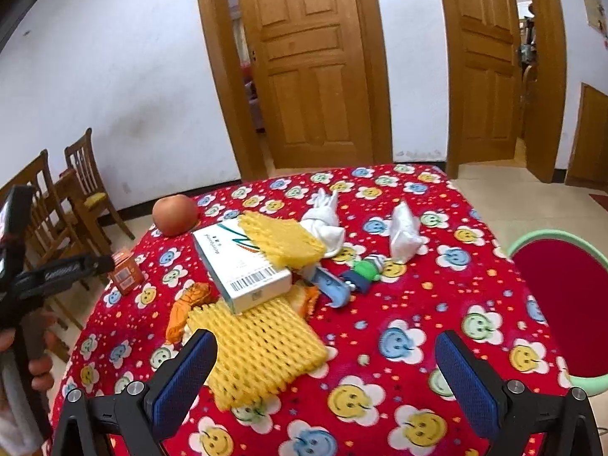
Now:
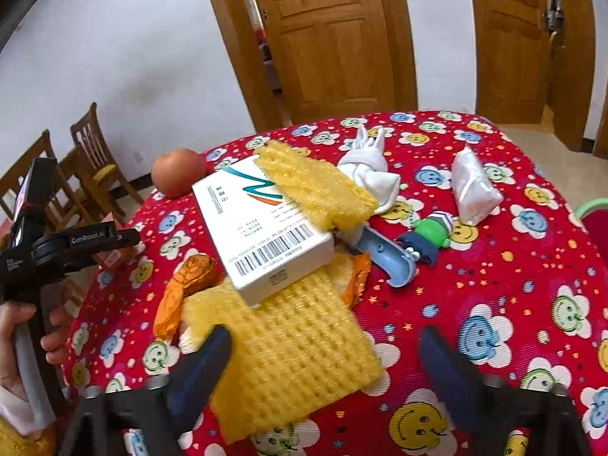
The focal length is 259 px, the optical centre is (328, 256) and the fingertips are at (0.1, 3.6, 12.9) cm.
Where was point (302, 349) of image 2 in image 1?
[269, 344]
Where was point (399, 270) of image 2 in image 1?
[339, 297]
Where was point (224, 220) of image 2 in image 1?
[221, 257]
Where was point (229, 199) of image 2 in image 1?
[222, 245]
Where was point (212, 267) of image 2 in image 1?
[210, 291]
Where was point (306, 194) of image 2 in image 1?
[273, 245]
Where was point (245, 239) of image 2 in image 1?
[237, 270]
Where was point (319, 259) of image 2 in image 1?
[282, 287]
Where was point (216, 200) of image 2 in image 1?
[214, 245]
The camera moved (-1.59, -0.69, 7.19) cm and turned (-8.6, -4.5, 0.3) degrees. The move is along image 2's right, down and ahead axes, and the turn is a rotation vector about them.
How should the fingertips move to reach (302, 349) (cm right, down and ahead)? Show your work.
In image 1: (269, 344)
Lens distortion: small
Without the rotation = (269, 344) rotated by (8.6, 4.5, -0.3) degrees = (292, 302)
Parallax in y = 302 - 349 = -47 px
Pixels from centre = 302 - 256 = 46 px
Depth = (focal length * move down - pixels from centre * move ahead) / parallax = (259 * (-0.69) - 46 * 7.19) / (-47) = (-178.71 - 330.74) / (-47) = -509.45 / (-47) = 10.8 cm
Right of the camera: about -1.1 cm
Down from the camera: about 4.1 cm
From the fingertips = (right, down, depth) - fingertips = (-1.1, 4.1, 10.8) - (0.1, 3.6, 12.9) = (-1.2, 0.5, -2.1) cm
Between the fingers? yes
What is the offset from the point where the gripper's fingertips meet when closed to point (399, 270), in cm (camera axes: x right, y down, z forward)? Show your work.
In image 1: (339, 297)
Lens distortion: small
Without the rotation = (339, 297) rotated by (8.6, 4.5, -0.3) degrees = (359, 258)
Parallax in x = 359 - 399 = -40 px
Pixels from centre = 359 - 328 = 31 px
Depth = (focal length * move right - pixels from centre * move ahead) / parallax = (259 * (-1.59) - 31 * 7.19) / (-40) = (-411.81 - 222.89) / (-40) = -634.7 / (-40) = 15.9 cm
Right of the camera = (x - centre x) * depth / focal length = (399 - 328) * 15.9 / 259 = 4.4 cm
Down from the camera = (y - centre y) * depth / focal length = (270 - 256) * 15.9 / 259 = 0.9 cm
From the fingertips = (right, down, depth) - fingertips = (4.4, 0.9, 15.9) - (0.1, 3.6, 12.9) = (4.3, -2.7, 3.0) cm
Between the fingers? no
